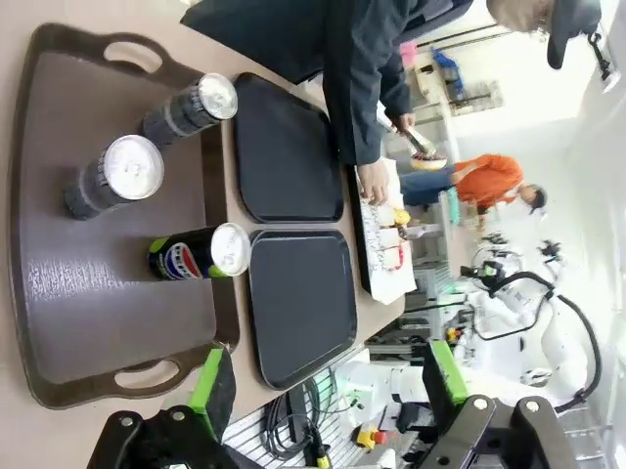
* **farther item, point (300, 229) vs the brown tray at (59, 322):** Point (300, 229)
* **point (214, 383) depth:** 10.8 centimetres
* **the brown tray at (59, 322) distance from point (254, 172):** 37.4 centimetres
* **point (51, 373) depth from viewpoint:** 25.4 centimetres
* **point (427, 285)-point (254, 172) closer to camera:** Point (254, 172)
* **point (100, 175) depth:** 22.5 centimetres
* **depth at point (339, 301):** 77.0 centimetres
